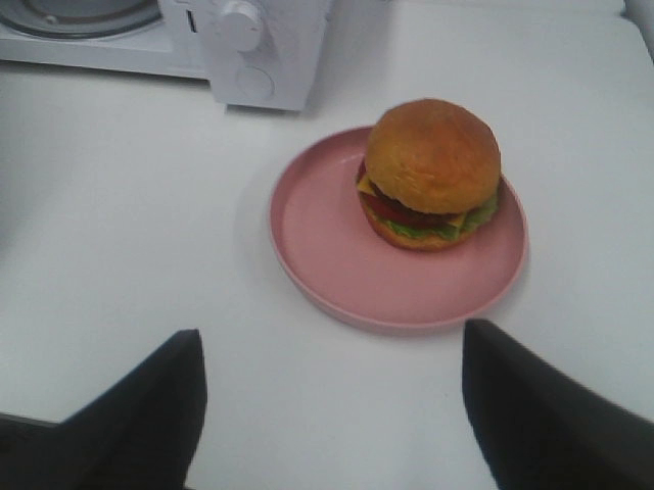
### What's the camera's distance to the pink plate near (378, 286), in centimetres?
41 cm

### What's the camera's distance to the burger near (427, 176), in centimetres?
36 cm

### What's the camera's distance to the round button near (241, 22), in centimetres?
42 cm

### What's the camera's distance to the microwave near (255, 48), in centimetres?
46 cm

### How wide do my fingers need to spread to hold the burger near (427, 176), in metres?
0.11 m

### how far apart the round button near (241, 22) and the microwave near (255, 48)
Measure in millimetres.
38 mm

